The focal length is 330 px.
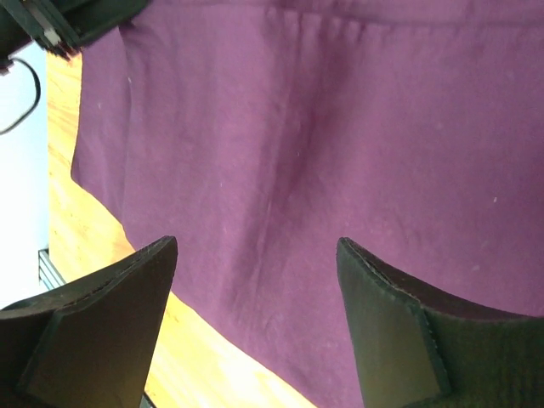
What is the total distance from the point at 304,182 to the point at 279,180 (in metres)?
0.019

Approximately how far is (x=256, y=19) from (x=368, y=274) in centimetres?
16.6

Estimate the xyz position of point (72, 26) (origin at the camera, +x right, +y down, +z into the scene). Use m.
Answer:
(-0.157, -0.139, 0.260)

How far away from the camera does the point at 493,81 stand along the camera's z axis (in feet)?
0.553

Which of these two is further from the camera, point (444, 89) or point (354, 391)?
point (354, 391)

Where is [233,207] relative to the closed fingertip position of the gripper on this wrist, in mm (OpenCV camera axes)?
(-20, -15, 92)

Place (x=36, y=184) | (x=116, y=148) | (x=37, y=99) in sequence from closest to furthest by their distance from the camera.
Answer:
(x=116, y=148) → (x=37, y=99) → (x=36, y=184)

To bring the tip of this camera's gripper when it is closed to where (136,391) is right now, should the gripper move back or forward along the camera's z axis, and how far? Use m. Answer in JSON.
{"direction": "back", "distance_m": 0.043}

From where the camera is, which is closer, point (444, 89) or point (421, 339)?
point (421, 339)

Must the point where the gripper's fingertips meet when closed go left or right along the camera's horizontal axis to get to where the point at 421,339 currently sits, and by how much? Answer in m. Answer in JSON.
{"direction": "right", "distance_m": 0.038}

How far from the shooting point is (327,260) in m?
0.244

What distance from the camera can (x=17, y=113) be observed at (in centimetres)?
62.0

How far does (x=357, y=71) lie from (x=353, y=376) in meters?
0.208

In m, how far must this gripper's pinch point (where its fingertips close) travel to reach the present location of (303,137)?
0.101

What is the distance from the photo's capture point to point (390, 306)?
8.5 centimetres

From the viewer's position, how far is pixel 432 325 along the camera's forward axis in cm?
6.3

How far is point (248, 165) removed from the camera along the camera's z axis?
227mm

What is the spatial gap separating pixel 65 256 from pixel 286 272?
57.8 cm

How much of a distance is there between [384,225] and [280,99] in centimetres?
10.6

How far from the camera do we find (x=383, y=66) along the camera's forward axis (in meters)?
0.203

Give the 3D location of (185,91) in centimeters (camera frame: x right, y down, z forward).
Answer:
(-6.8, -8.9, 26.5)

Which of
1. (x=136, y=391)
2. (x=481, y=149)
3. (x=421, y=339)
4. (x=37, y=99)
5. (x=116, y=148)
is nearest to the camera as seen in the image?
(x=421, y=339)

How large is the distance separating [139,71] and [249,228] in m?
0.178

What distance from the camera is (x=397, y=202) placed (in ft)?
0.684

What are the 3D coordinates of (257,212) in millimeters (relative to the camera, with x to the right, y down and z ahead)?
(-9, 8, 238)

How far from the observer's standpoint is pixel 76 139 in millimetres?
513
